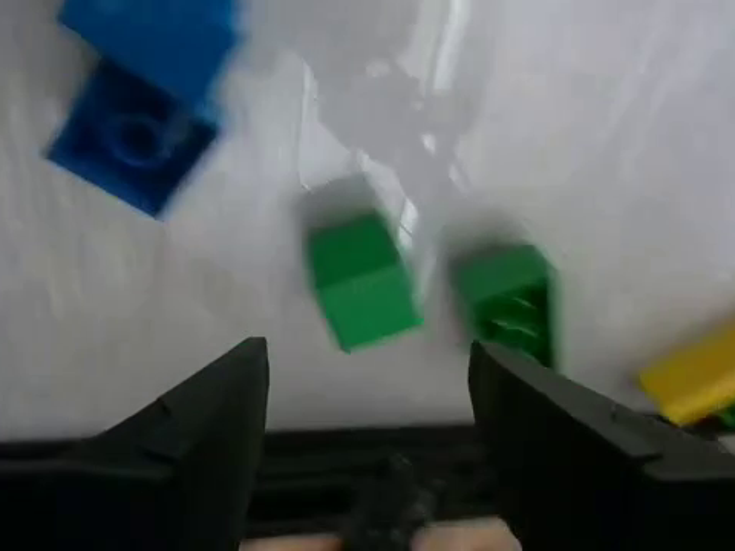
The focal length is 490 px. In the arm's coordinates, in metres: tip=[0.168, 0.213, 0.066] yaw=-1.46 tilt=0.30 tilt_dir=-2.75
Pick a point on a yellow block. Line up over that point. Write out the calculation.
Yellow block: pixel (734, 360)
Where the gripper would land: (339, 206)
Offset right in the image ~ 0.186 m
Offset up in the image ~ -0.086 m
Image right, in the arm's axes = (cos(yaw), sin(yaw)) = (cos(-1.46), sin(-1.46)) = (0.111, -0.994)
Image up, in the arm's axes = (-sin(yaw), cos(yaw)) = (0.994, 0.111)
Move = offset right * image right + offset up * image up = 0.186 * (0.111, -0.994) + (-0.086) * (0.994, 0.111) = (-0.065, -0.194) m
Target = tip + move = (0.168, 0.213) + (-0.065, -0.194) = (0.103, 0.019) m
Distance to move = sqrt((-0.065)**2 + (-0.194)**2) = 0.205 m
Lined up to begin with (within 0.02 m)? 0.205 >= 0.02, so no
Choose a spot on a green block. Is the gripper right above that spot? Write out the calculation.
Green block: pixel (362, 299)
Where the gripper would land: (339, 206)
Offset right in the image ~ 0.004 m
Offset up in the image ~ -0.017 m
Image right, in the arm's axes = (cos(yaw), sin(yaw)) = (cos(-1.46), sin(-1.46)) = (0.111, -0.994)
Image up, in the arm's axes = (-sin(yaw), cos(yaw)) = (0.994, 0.111)
Move = offset right * image right + offset up * image up = 0.004 * (0.111, -0.994) + (-0.017) * (0.994, 0.111) = (-0.016, -0.006) m
Target = tip + move = (0.168, 0.213) + (-0.016, -0.006) = (0.152, 0.207) m
Distance to move = sqrt((-0.016)**2 + (-0.006)**2) = 0.017 m
Lined up (within 0.02 m)? 0.017 < 0.02, so yes
